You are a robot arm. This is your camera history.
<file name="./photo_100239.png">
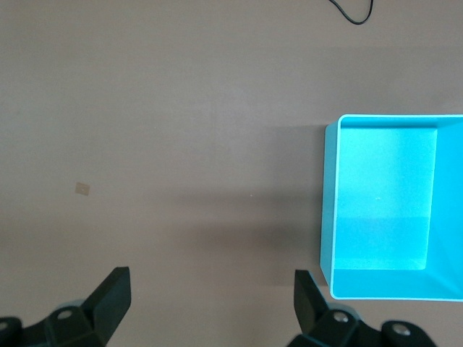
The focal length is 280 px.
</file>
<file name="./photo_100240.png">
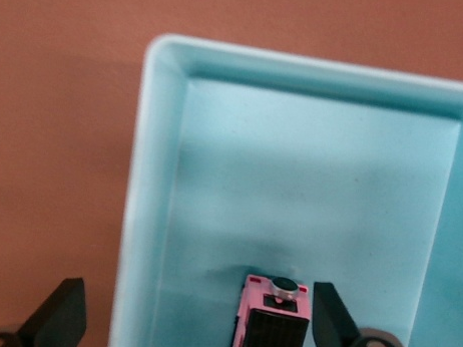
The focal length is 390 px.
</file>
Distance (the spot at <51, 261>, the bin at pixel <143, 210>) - 14 centimeters
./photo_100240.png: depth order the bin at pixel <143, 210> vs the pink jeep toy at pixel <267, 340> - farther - the pink jeep toy
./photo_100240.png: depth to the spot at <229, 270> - 33 centimeters
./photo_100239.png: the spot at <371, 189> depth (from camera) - 56 centimeters
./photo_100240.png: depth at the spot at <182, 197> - 32 centimeters
